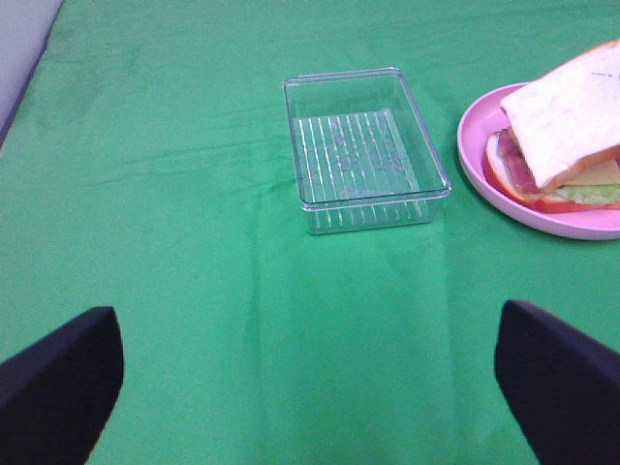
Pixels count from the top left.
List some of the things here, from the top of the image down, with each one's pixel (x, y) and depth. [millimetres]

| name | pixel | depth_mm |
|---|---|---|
| pink plate | [484, 116] | 525 |
| sandwich | [559, 150] | 429 |
| clear plastic container | [365, 156] | 514 |

